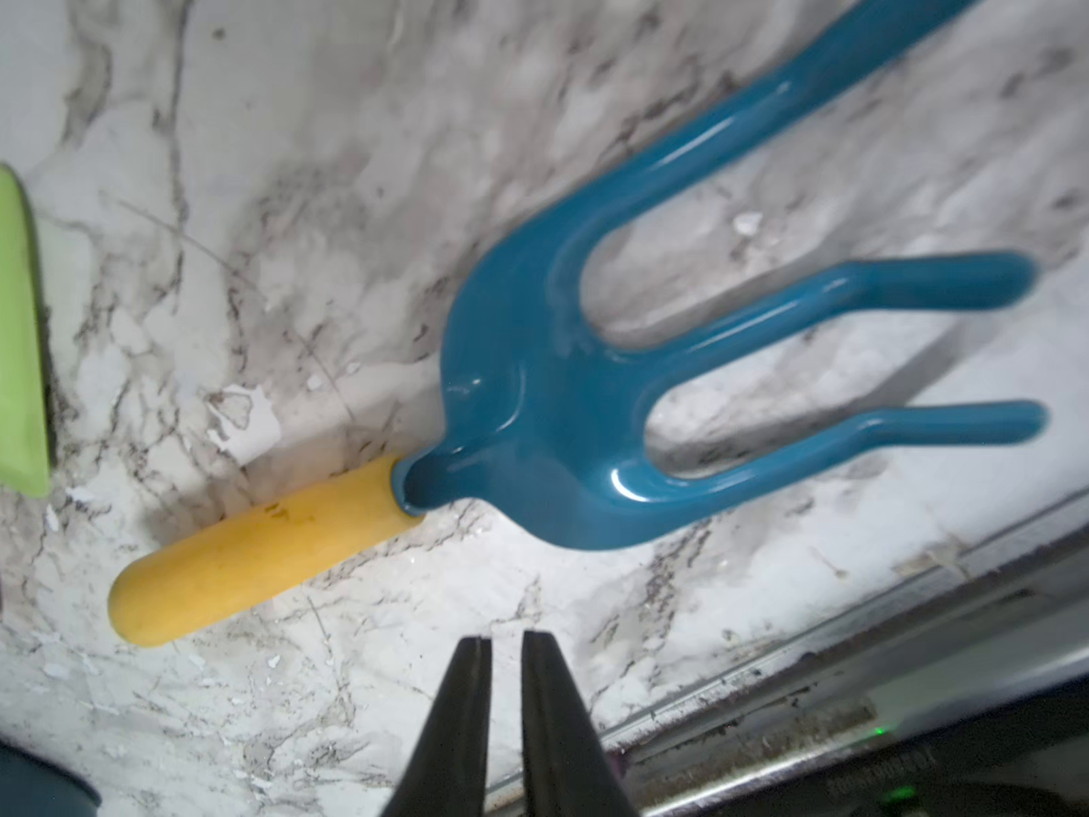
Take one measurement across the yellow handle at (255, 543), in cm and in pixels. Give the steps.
Physical size ≈ 2.1 cm
Edges: (242, 514), (278, 593)
Size in the image = sqrt((278 - 242)^2 + (593 - 514)^2) = 87 px
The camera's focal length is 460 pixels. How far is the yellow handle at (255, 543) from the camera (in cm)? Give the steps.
Distance from the camera = focal length * physical size / size in the image = 460 * 2.1 / 87 = 11.1 cm
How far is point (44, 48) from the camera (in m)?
0.083
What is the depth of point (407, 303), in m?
0.097
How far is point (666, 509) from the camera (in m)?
0.105
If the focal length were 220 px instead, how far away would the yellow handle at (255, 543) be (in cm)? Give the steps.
Distance from the camera = focal length * physical size / size in the image = 220 * 2.1 / 87 = 5.3 cm
